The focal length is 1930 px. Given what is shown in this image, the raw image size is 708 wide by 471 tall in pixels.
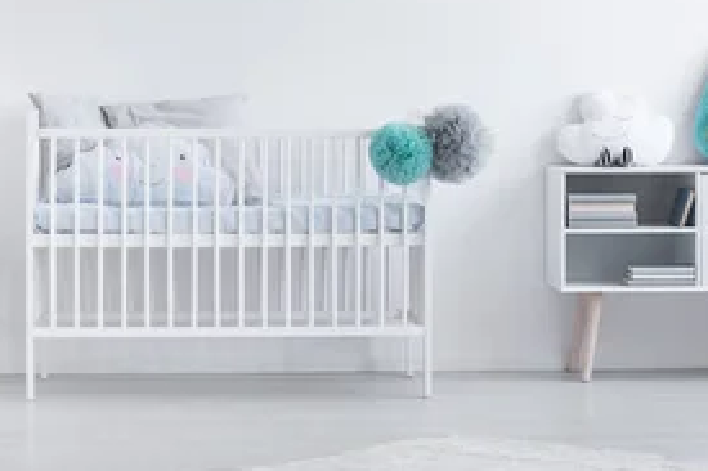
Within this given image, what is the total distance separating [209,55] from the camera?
18.4 ft

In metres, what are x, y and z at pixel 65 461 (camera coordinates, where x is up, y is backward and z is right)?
(-0.46, -3.93, -0.59)

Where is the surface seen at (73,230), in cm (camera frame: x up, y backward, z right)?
(1, -502, -73)

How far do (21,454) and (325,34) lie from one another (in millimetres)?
1992

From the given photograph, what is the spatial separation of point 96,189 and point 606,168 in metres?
1.41

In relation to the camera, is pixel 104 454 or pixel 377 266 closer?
pixel 104 454

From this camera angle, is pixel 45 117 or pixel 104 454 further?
pixel 45 117

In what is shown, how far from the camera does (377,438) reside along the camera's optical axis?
4287mm

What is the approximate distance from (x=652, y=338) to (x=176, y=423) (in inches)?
69.5

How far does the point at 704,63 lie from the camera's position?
5709 millimetres

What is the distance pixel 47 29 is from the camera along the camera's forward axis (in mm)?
5567

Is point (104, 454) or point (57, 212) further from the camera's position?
point (57, 212)

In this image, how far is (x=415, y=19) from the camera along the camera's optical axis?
5.65 m

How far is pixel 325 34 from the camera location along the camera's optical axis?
5.62 m

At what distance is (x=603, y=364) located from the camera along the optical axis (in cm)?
571

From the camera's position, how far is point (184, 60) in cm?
559

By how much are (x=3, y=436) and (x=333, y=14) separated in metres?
1.85

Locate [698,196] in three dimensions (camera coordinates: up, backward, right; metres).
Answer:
(0.11, -5.35, 0.95)

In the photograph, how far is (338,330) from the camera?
16.7 ft

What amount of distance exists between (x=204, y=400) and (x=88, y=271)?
0.75m

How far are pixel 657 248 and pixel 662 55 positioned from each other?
1.88ft
